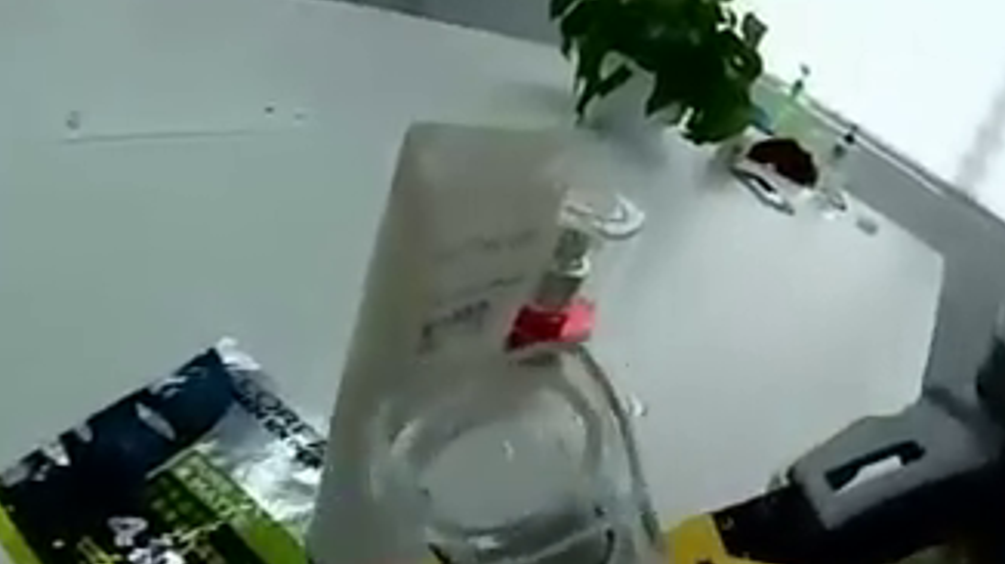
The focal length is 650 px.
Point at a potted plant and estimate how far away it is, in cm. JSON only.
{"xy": [670, 35], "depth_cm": 92.5}
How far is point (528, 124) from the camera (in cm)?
89.2
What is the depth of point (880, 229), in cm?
150.8
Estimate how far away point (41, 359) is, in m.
0.217
